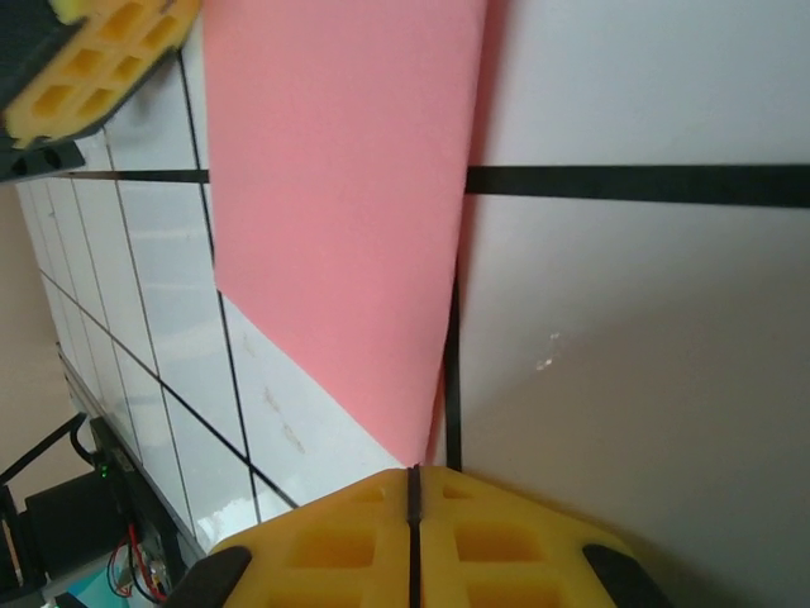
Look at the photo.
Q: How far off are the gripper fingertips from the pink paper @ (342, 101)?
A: 73 mm
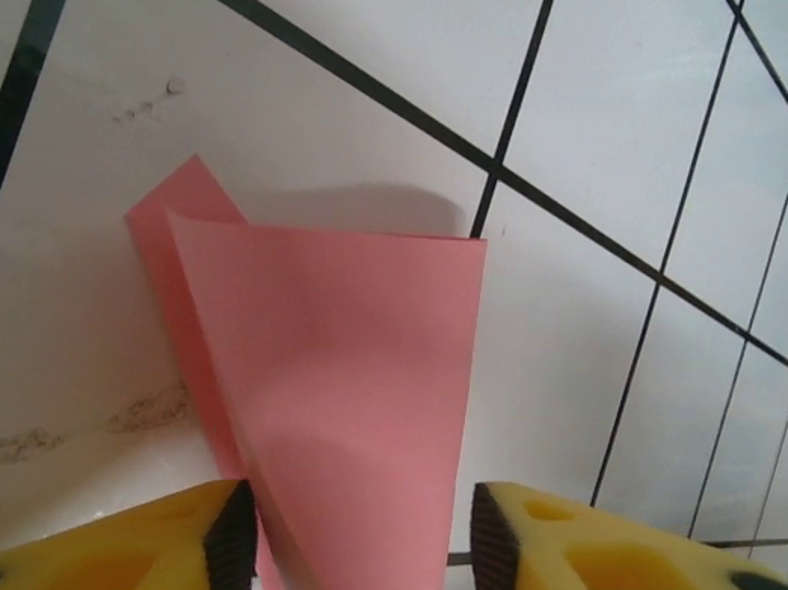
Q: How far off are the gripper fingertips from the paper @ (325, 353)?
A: 32 mm
